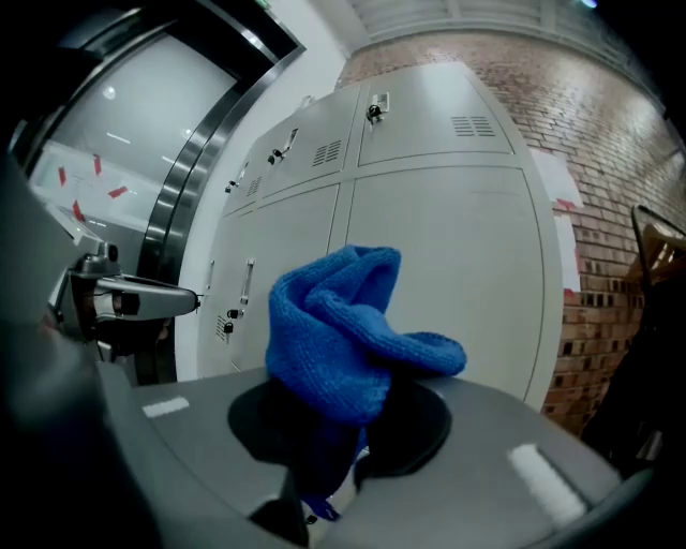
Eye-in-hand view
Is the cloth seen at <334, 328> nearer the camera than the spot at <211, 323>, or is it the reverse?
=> cloth seen at <334, 328>
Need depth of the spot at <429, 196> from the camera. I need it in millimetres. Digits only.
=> 193
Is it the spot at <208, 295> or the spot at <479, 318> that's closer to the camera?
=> spot at <479, 318>
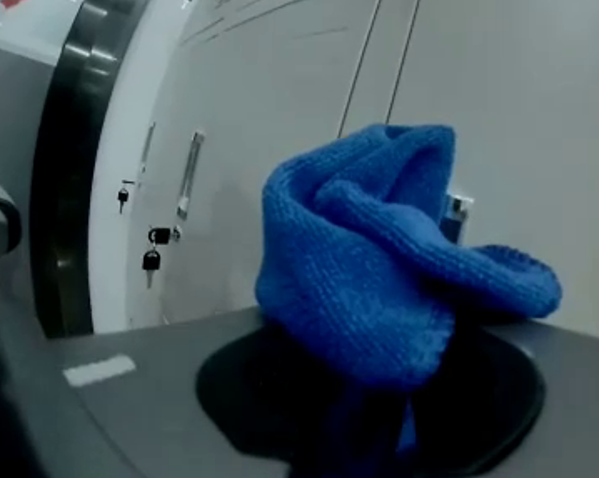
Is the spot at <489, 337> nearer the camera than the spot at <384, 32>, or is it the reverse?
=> spot at <489, 337>
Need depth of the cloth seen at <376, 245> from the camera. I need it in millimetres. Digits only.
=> 69
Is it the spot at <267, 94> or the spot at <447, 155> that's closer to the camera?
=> spot at <447, 155>
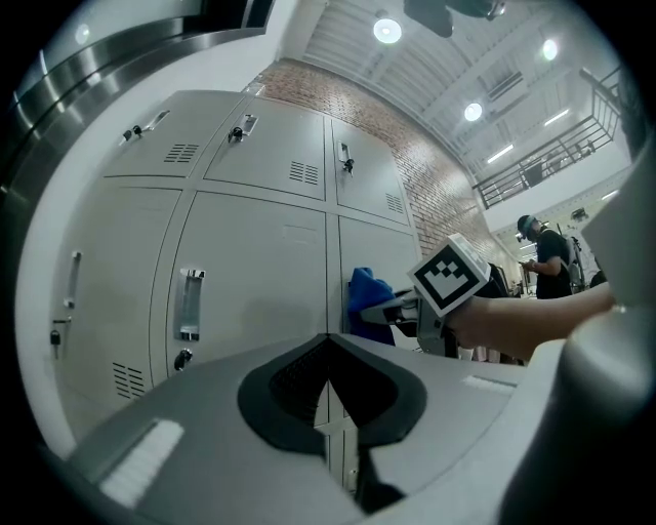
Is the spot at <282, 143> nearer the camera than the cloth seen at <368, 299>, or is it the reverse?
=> cloth seen at <368, 299>
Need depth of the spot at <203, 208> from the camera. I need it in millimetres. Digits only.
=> 225
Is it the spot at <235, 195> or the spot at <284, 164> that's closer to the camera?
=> spot at <235, 195>
